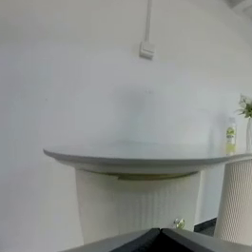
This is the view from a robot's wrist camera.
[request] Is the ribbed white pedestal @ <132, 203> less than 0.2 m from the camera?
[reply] No.
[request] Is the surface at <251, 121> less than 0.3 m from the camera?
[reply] No.
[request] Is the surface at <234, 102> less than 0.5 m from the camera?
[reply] No.
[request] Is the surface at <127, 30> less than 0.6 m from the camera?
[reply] No.
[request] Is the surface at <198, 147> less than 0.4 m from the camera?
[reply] No.
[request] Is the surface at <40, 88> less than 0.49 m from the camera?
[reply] No.
